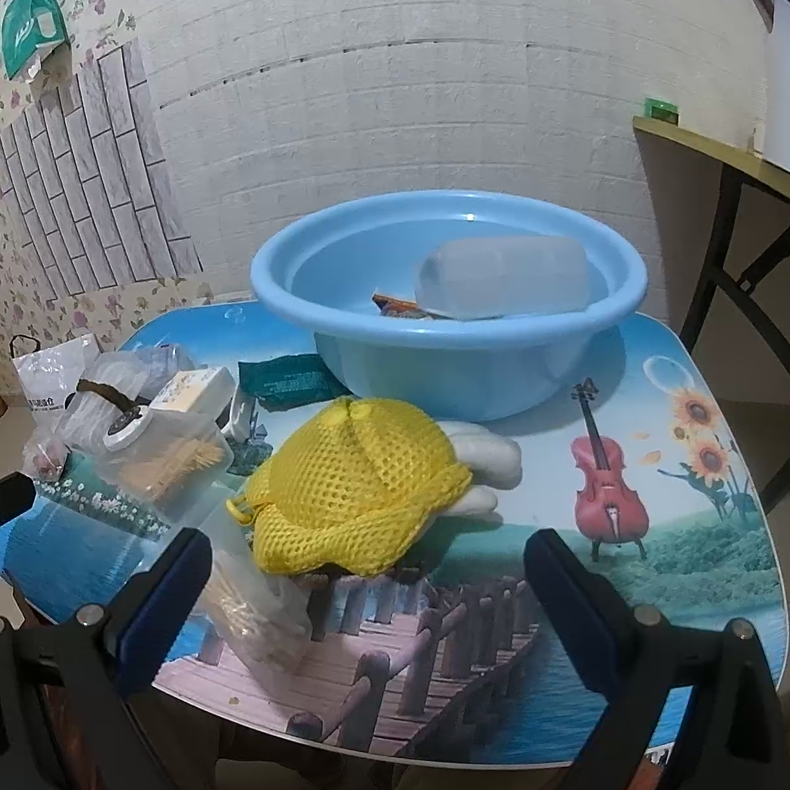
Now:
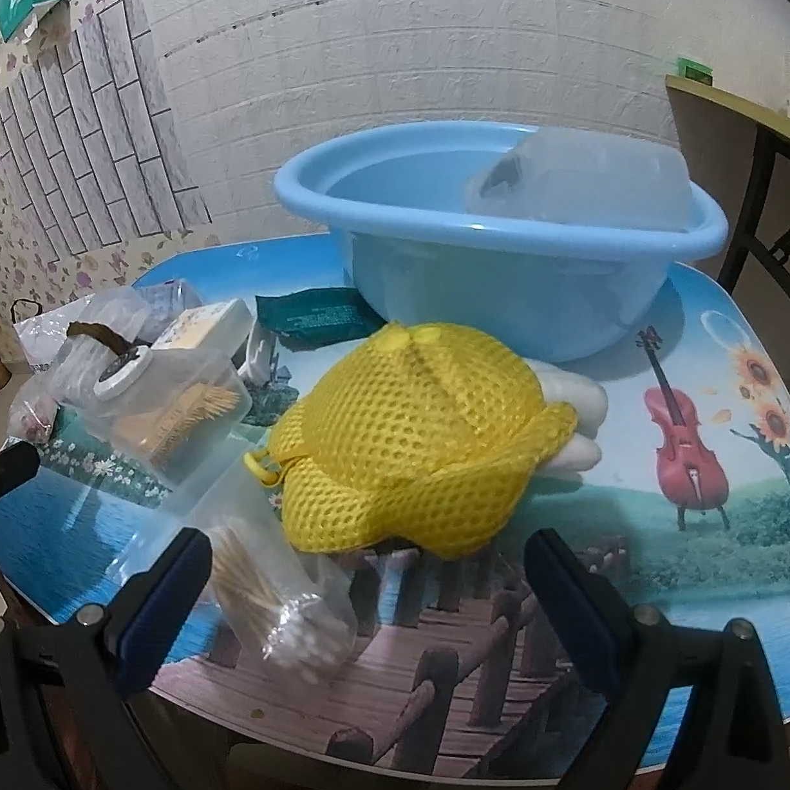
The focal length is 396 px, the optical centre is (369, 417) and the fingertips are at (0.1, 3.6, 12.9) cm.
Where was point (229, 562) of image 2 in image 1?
[215, 584]
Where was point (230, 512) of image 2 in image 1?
[215, 545]
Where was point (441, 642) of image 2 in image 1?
[376, 647]
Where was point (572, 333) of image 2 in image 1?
[504, 395]
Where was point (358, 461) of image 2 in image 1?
[304, 508]
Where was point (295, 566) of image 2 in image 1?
[263, 585]
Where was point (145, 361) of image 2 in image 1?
[147, 420]
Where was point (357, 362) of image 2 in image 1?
[308, 433]
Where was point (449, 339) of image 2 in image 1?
[377, 415]
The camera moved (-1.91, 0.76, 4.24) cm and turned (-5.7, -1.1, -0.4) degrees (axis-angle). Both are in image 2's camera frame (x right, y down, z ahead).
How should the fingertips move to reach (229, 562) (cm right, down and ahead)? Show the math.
Match in image 1: (215, 584)
Lens distortion: too large to triangulate
Depth by eye ≈ 11.5 cm
Right of the camera ≈ -4.5 cm
Down from the camera ≈ 4.6 cm
Offset = (right, down, depth) - fingertips = (-4.5, 4.6, 11.5) - (0.1, 3.6, 12.9) = (-4.6, 1.0, -1.4) cm
If I closed now, would that point be between the fingertips? maybe
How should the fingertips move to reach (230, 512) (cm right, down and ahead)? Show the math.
Match in image 1: (215, 545)
Lens distortion: too large to triangulate
Depth by eye ≈ 12.7 cm
Right of the camera ≈ -4.8 cm
Down from the camera ≈ 3.2 cm
Offset = (right, down, depth) - fingertips = (-4.8, 3.2, 12.7) - (0.1, 3.6, 12.9) = (-4.9, -0.4, -0.2) cm
If I closed now, would that point be between the fingertips? maybe
